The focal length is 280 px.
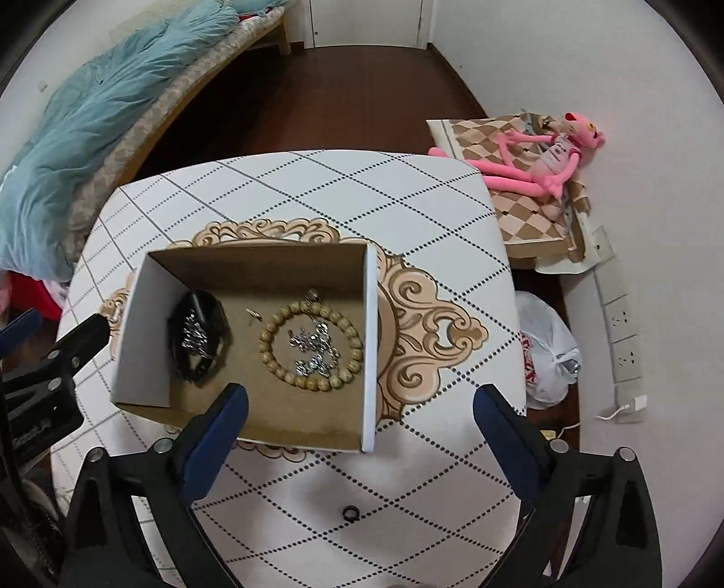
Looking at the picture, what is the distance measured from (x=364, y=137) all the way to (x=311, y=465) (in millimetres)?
1098

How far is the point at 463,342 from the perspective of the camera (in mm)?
218

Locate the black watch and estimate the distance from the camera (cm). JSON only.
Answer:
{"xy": [199, 337], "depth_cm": 20.6}

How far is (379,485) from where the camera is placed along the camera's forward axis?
179 mm

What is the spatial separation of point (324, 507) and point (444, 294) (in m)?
0.201

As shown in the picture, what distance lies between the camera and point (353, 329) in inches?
8.40

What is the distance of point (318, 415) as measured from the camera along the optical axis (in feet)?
0.646

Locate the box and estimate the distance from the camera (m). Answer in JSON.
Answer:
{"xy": [140, 317], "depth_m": 0.164}

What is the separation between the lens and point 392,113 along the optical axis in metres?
1.021

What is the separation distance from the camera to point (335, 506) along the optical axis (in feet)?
0.568

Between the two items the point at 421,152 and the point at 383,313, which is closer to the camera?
the point at 383,313

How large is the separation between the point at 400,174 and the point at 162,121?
0.693 meters

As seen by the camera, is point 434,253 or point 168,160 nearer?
point 434,253

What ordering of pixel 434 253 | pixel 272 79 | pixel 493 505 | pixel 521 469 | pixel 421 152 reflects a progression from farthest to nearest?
pixel 272 79, pixel 421 152, pixel 434 253, pixel 493 505, pixel 521 469

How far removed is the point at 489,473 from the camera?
17.9cm

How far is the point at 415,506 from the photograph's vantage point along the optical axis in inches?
6.78

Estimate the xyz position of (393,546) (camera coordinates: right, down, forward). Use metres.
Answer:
(0.027, 0.189, 0.159)

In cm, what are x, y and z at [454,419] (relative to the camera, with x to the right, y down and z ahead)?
(7.4, 8.7, 19.6)

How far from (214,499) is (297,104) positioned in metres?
1.452
